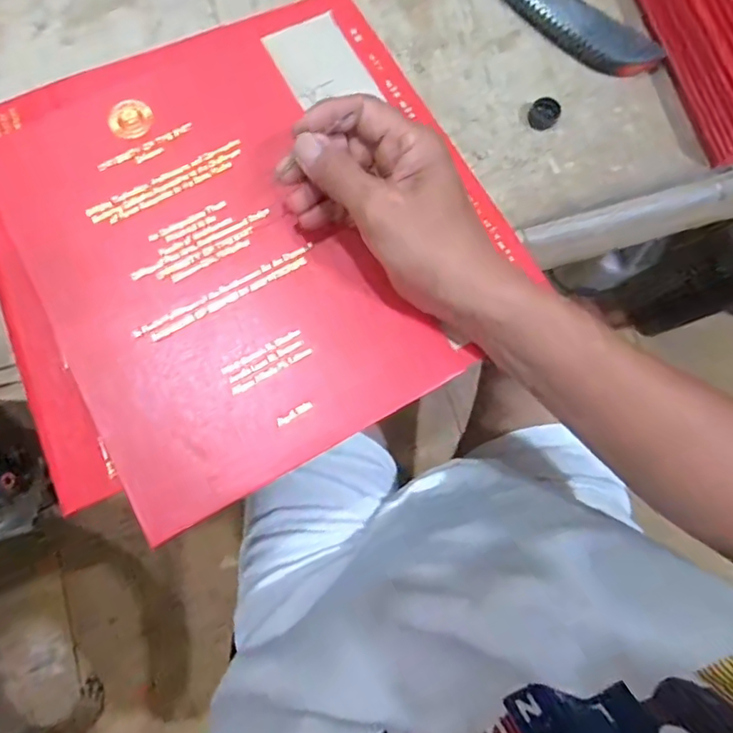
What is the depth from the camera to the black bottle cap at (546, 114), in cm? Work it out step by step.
Edges: (526, 114), (561, 114)
Physical size parallel to the image plane ~ 2.5 cm
Size in pixels = 561 - 526 = 35 px
Focal length ~ 550 px
Depth = focal length * physical size / size in pixels = 550 * 2.5 / 35 = 39.3 cm
